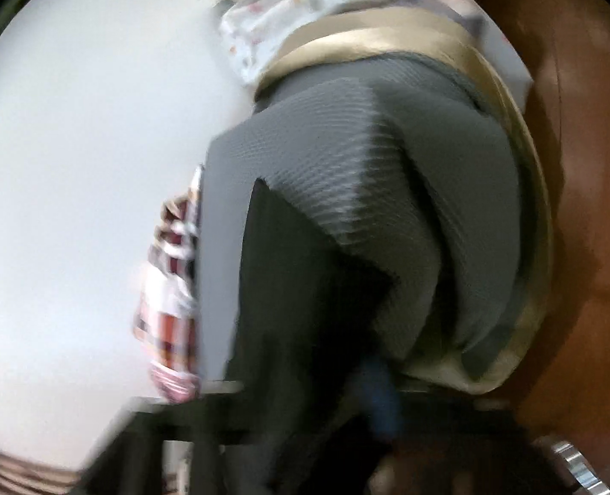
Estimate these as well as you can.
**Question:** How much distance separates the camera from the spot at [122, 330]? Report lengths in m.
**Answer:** Its depth is about 0.695m.

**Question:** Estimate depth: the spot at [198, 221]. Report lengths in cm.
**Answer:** Looks like 60.1cm.

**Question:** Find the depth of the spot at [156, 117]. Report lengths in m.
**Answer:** Depth: 0.592m.

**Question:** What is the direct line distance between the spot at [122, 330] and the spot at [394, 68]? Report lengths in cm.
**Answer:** Best guess: 96.2cm.

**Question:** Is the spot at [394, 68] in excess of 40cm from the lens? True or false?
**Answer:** false

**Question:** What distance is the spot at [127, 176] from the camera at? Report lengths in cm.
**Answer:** Roughly 60.3cm from the viewpoint.

